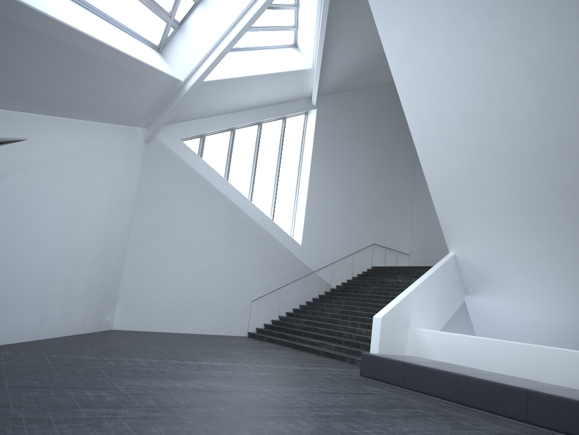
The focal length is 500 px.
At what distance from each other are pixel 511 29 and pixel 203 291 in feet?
38.3

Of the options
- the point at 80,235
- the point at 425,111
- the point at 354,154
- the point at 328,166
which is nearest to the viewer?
the point at 80,235

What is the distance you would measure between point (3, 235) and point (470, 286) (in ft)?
49.3

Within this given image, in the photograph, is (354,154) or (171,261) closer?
(171,261)

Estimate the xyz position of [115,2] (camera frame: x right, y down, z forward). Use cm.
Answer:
(-356, -439, 1026)

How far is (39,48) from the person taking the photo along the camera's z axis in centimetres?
770

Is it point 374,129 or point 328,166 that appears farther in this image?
point 374,129

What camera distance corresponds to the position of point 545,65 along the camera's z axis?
9.78 m

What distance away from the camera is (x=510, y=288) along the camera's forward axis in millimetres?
16153

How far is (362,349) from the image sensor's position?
13837mm

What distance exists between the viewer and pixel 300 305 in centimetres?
2007

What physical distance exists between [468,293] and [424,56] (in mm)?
9837

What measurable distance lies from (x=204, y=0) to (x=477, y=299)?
44.6 feet

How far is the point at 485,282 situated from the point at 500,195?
4693mm

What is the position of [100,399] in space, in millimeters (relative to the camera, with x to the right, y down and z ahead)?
(-2130, 2047, 5663)

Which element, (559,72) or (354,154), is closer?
(559,72)

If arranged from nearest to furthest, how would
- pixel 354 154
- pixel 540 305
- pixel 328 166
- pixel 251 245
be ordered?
pixel 540 305, pixel 251 245, pixel 328 166, pixel 354 154

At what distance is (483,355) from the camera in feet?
38.4

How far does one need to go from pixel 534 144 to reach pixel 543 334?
8038mm

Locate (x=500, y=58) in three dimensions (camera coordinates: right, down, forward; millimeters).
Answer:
(4403, -3316, 10483)

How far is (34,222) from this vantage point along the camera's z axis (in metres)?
9.41

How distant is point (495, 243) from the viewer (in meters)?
15.1

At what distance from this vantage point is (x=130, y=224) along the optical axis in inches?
582
